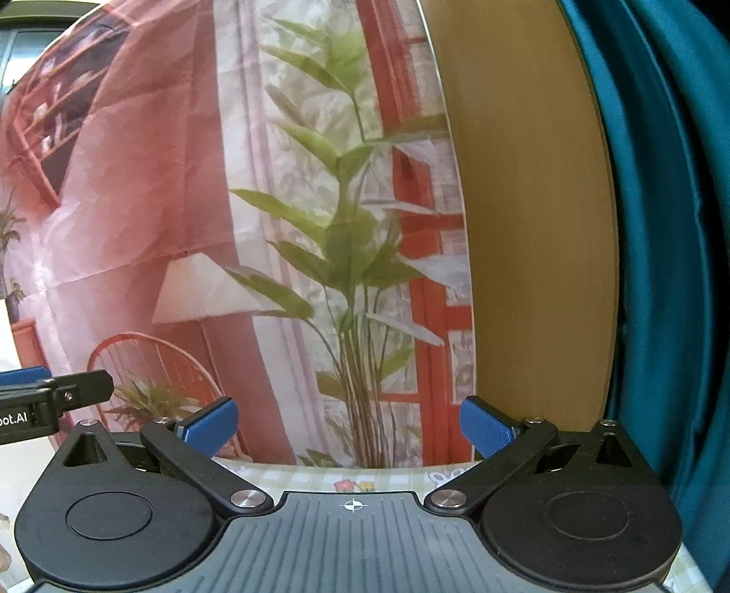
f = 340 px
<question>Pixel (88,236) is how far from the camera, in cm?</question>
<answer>about 58.7 centimetres</answer>
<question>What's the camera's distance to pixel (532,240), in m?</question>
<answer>about 0.544 metres</answer>
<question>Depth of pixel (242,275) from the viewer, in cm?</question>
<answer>about 59.5 centimetres</answer>
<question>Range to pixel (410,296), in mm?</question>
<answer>about 585 millimetres</answer>
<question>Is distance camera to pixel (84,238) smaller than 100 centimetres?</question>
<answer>yep</answer>
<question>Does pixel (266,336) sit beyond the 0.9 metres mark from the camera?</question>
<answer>nope</answer>
